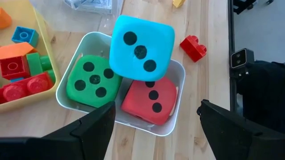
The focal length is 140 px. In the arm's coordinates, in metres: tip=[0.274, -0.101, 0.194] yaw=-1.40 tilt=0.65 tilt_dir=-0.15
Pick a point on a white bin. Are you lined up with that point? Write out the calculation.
White bin: pixel (159, 128)
Going straight down, the gripper lands at: (130, 114)
Gap right in the picture ≈ 0.056 m
Gap up in the picture ≈ -0.026 m
Picture right, in the arm's axes = (cos(yaw), sin(yaw)) = (cos(-1.40), sin(-1.40)) = (0.170, -0.985)
Picture up, in the arm's axes = (-sin(yaw), cos(yaw)) = (0.985, 0.170)
Move = gap right * picture right + gap up * picture up = 0.056 * (0.170, -0.985) + (-0.026) * (0.985, 0.170) = (-0.016, -0.060) m
Target = tip + move = (0.274, -0.101) + (-0.016, -0.060) = (0.258, -0.161) m
Length of the move = sqrt((-0.016)^2 + (-0.060)^2) = 0.062 m
Lined up (within 0.02 m)? 0.062 >= 0.02, so no
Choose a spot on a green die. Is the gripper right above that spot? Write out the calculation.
Green die: pixel (91, 82)
Going straight down, the gripper lands at: (130, 114)
Gap right in the picture ≈ -0.066 m
Gap up in the picture ≈ 0.049 m
Picture right, in the arm's axes = (cos(yaw), sin(yaw)) = (cos(-1.40), sin(-1.40)) = (0.170, -0.985)
Picture up, in the arm's axes = (-sin(yaw), cos(yaw)) = (0.985, 0.170)
Move = gap right * picture right + gap up * picture up = -0.066 * (0.170, -0.985) + 0.049 * (0.985, 0.170) = (0.037, 0.073) m
Target = tip + move = (0.274, -0.101) + (0.037, 0.073) = (0.311, -0.028) m
Length of the move = sqrt(0.037^2 + 0.073^2) = 0.082 m
Lined up (within 0.02 m)? 0.082 >= 0.02, so no
